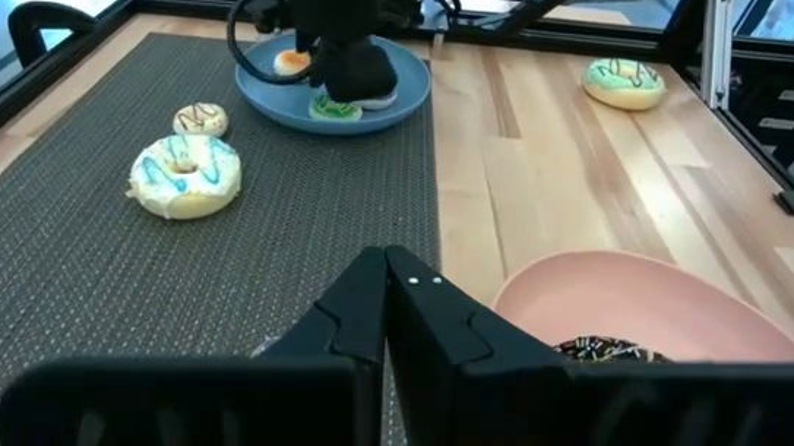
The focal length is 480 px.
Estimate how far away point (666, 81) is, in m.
0.60
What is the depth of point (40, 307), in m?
0.29
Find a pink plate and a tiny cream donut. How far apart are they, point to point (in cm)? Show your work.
Pink plate: at (595, 293), depth ≈ 31.4 cm
Tiny cream donut: at (186, 168), depth ≈ 36.9 cm
Gap across the image ≈ 30.3 cm
Depth gap = 36.9 − 31.4 = 5.5 cm
Straight-line distance = √(gap across the image² + depth gap²) = √(30.3² + 5.5²) = 30.8 cm
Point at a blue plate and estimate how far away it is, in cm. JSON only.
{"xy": [290, 114], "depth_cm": 43.0}
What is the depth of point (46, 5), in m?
0.55
